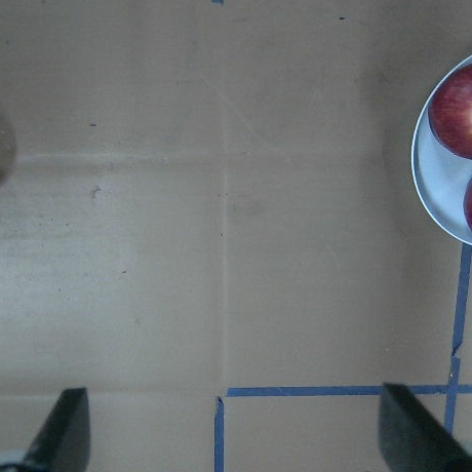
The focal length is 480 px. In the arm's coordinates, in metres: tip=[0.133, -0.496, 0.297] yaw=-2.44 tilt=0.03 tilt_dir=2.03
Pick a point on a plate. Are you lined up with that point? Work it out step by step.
Plate: pixel (443, 173)
Spot straight below the gripper: (213, 247)
Error right in the picture ≈ 0.212 m
Error up in the picture ≈ 0.066 m
Picture right, in the arm's axes = (cos(yaw), sin(yaw)) = (cos(-2.44), sin(-2.44)) = (-0.764, -0.645)
Picture up, in the arm's axes = (-sin(yaw), cos(yaw)) = (0.645, -0.764)
Move = error right × picture right + error up × picture up = 0.212 × (-0.764, -0.645) + 0.066 × (0.645, -0.764) = (-0.119, -0.187) m
New position = tip + move = (0.133, -0.496) + (-0.119, -0.187) = (0.014, -0.683) m
Length of the move = √((-0.119)² + (-0.187)²) = 0.222 m
Lined up (within 0.02 m)? 0.222 ≥ 0.02, so no
